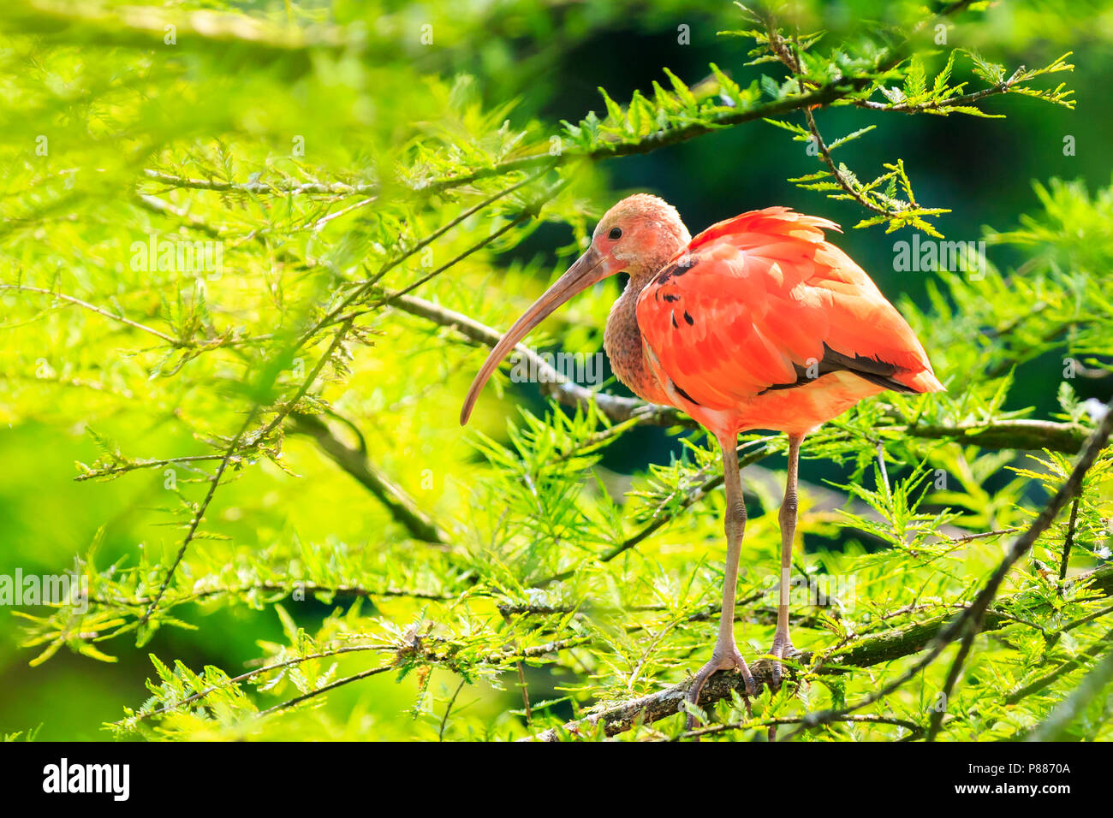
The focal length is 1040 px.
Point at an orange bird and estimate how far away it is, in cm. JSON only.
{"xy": [741, 350], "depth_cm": 68.5}
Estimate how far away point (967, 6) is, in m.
0.37
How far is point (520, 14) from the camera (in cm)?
32.4
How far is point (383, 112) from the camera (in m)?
0.31
